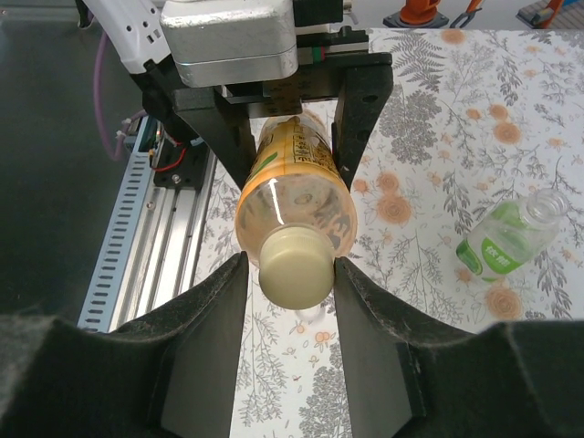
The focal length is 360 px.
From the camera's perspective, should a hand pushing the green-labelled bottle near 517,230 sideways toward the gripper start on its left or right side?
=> Right
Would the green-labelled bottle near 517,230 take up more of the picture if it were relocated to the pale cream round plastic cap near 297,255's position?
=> Yes
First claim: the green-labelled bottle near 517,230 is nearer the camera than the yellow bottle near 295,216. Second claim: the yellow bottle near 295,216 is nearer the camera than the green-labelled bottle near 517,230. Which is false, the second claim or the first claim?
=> The first claim
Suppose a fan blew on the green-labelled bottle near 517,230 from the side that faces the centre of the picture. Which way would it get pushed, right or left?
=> Right
